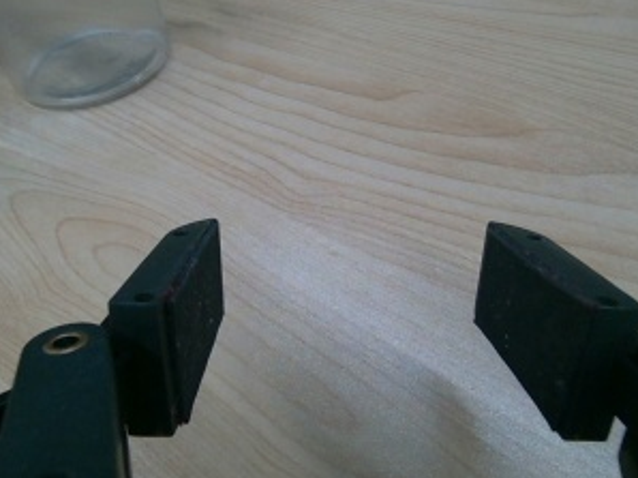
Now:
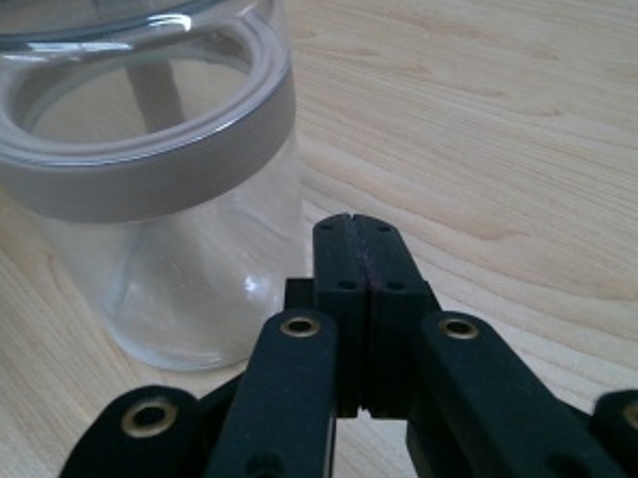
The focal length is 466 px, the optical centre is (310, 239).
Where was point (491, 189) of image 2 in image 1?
[391, 59]
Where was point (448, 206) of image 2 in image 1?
[347, 77]
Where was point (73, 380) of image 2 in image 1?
out of view
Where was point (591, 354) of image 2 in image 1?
[472, 181]
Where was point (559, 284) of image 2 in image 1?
[448, 128]
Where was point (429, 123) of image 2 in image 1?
[337, 11]
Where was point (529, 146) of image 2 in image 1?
[433, 21]
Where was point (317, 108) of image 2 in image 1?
[229, 9]
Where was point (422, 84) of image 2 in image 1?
out of view
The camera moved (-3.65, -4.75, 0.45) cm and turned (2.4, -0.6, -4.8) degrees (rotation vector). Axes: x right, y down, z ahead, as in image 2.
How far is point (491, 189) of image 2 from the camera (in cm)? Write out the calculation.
In image 1: (391, 59)
Lens distortion: small
With the camera's turn undone = (391, 59) rotated by (-2.4, 0.6, 4.8) degrees = (409, 88)
Shift in y = 88 − 189 = -101 px
Pixels from centre = 88 − 239 = -151 px
Depth = (focal length × move down − pixels from centre × move ahead) / shift = (466 × (-4.75) − (-151) × 0.45) / (-101) = (-2213.5 − (-67.95)) / (-101) = -2145.55 / (-101) = 21.2 cm
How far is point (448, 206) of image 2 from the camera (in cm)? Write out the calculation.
In image 1: (347, 77)
Lens distortion: small
With the camera's turn undone = (347, 77) rotated by (-2.4, 0.6, 4.8) degrees = (364, 102)
Shift in y = 102 − 206 = -104 px
Pixels from centre = 102 − 239 = -137 px
Depth = (focal length × move down − pixels from centre × move ahead) / shift = (466 × (-4.75) − (-137) × 0.45) / (-104) = (-2213.5 − (-61.65)) / (-104) = -2151.85 / (-104) = 20.7 cm
